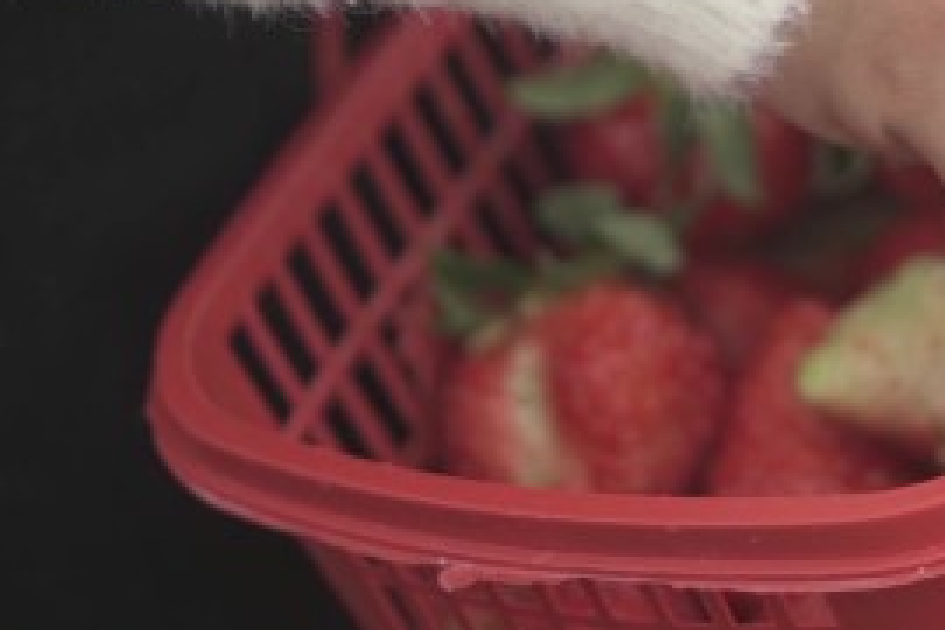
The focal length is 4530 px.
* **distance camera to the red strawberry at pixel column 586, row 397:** 68.7 centimetres
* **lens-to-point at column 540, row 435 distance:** 68.7 centimetres
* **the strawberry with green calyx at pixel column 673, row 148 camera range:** 73.9 centimetres
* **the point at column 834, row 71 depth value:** 63.9 centimetres
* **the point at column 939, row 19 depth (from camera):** 63.0 centimetres
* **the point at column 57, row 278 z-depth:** 68.8 centimetres
